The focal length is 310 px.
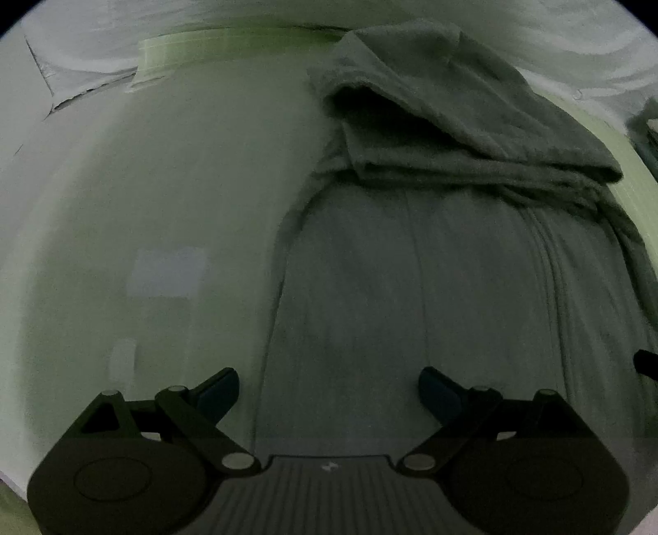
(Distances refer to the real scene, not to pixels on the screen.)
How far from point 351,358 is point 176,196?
0.591 ft

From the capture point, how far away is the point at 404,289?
6.83 inches

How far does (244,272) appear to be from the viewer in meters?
0.178

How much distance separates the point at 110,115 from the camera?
0.298m

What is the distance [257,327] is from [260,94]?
27.5cm

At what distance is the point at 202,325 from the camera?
163 millimetres

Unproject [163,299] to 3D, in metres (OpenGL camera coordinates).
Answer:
(-0.102, -0.003, -0.170)

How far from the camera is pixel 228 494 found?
4.7cm

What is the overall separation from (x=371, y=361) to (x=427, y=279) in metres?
0.062

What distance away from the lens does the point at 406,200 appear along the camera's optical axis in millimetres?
204

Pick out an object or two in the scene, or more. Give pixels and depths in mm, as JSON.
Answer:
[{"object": "grey garment", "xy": [432, 255], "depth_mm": 184}]

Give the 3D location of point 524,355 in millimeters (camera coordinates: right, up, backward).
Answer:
(120, -37, -155)

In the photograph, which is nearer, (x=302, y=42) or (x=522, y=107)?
(x=522, y=107)

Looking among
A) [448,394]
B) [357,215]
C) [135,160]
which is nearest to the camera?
[448,394]

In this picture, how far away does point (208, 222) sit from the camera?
0.196m

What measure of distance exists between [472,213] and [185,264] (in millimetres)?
200

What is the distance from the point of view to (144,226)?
0.197 meters

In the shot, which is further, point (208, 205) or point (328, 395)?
point (208, 205)
